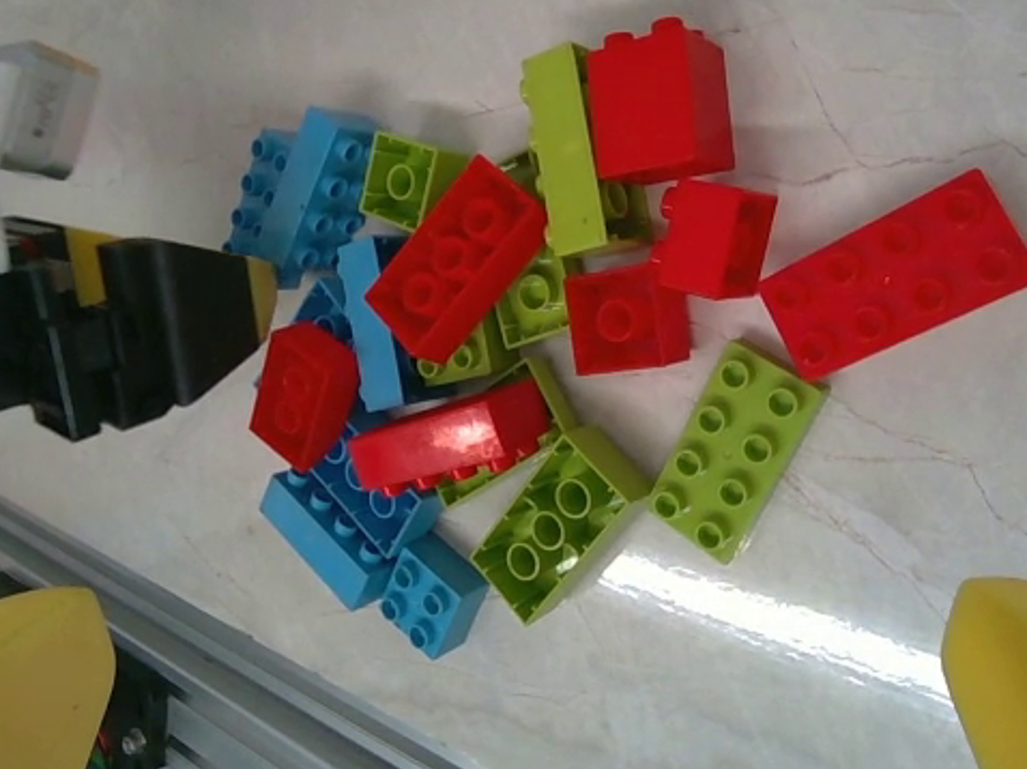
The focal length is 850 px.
Q1. To push the red lego at (x=946, y=254) toward the lime brick at (x=750, y=419), should I put my hand on the right or left side of the red lego at (x=946, y=254), as seen from the camera?
A1. right

Q2. To drag the lime brick at (x=750, y=419) away from the red lego at (x=946, y=254), should I pull it leftward in the picture?
A2. yes

Q3. To drag a selection box from the center of the lime brick at (x=750, y=419) to the center of the red lego at (x=946, y=254) in top-origin pixel coordinates, would the y displacement be positive or negative?
A3. negative

